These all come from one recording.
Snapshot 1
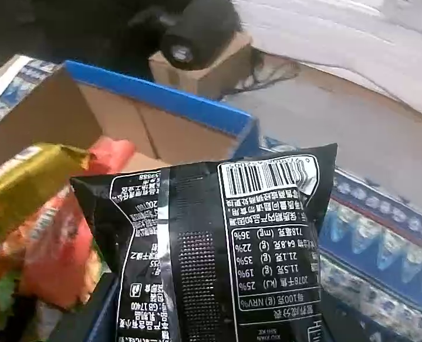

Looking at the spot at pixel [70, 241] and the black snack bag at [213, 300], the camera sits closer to the black snack bag at [213, 300].
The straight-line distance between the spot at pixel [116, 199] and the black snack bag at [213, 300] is 44 millimeters.
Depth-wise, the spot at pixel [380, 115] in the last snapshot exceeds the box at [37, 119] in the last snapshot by 517 millimeters.
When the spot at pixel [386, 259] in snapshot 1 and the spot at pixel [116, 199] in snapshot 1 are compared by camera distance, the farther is the spot at pixel [386, 259] in snapshot 1.
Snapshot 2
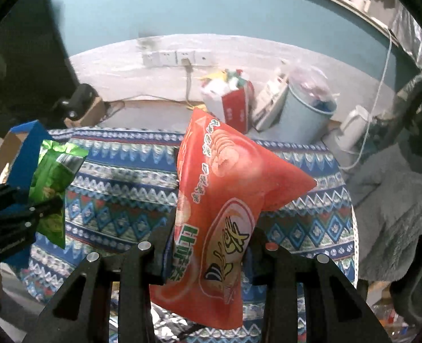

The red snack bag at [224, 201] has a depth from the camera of 85 millimeters.
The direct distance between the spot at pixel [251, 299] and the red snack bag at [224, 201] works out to 215 millimeters.
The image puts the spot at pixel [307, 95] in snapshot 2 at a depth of 547 millimeters.
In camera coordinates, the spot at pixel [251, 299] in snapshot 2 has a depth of 203 millimeters.
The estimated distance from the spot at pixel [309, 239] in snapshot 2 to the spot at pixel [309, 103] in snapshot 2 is 543 millimeters.
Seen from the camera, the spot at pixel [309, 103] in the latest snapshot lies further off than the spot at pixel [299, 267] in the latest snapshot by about 502 millimeters.
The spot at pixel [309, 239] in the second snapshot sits 239 millimeters from the camera.
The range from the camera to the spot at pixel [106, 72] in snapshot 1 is 312 millimeters.
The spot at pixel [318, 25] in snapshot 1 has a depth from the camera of 824 millimeters.
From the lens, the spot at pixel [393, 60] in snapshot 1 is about 761 millimeters away.
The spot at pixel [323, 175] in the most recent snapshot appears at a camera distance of 285 millimeters.
